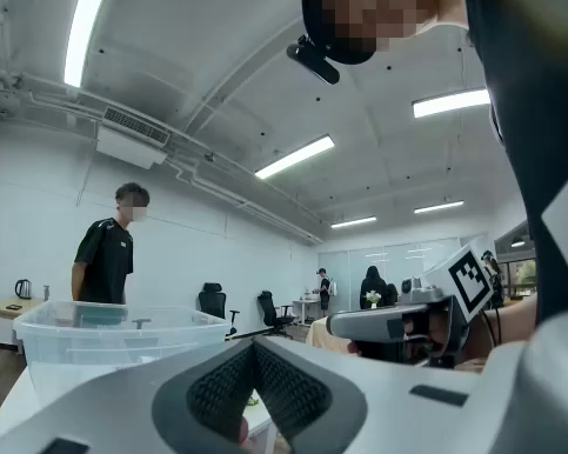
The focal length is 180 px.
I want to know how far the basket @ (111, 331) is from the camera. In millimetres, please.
244 mm from the camera.
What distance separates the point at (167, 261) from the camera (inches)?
95.1 in.
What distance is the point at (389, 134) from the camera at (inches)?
Approximately 119.9 in.
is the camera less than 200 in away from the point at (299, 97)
yes
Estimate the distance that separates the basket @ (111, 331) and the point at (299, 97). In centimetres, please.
It's about 308.7 cm.
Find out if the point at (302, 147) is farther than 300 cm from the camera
no
